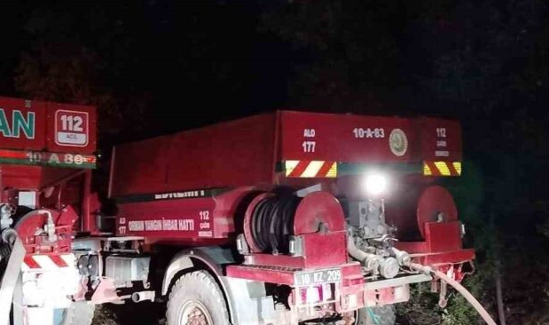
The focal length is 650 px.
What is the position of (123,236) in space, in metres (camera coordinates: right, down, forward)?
(-1.74, 0.86, 7.31)

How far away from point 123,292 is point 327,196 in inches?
122

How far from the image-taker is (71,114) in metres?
6.66

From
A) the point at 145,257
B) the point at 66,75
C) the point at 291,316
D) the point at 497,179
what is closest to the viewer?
the point at 291,316

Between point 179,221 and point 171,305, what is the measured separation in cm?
83

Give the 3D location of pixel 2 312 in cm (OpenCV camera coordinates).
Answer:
(-218, 120, 494)

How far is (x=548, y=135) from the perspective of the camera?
855 cm

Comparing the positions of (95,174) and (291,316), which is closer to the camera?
(291,316)

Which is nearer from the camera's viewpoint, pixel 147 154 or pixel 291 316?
pixel 291 316

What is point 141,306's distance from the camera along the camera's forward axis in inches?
395

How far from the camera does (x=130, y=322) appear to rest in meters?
8.85

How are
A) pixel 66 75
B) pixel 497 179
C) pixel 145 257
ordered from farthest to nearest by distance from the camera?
pixel 66 75 > pixel 497 179 > pixel 145 257

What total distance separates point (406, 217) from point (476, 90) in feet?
10.5

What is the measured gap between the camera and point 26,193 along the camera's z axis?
6633 millimetres

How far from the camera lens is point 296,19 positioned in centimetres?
976

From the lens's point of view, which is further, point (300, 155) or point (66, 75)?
point (66, 75)

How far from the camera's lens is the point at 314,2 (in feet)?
31.5

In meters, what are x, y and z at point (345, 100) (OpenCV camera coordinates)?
(1.04, -0.92, 9.87)

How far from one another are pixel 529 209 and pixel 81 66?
26.9 ft

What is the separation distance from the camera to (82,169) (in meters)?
6.84

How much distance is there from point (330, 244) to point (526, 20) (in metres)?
4.65

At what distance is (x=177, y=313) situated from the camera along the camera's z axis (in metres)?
6.16

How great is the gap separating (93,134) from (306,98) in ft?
13.5
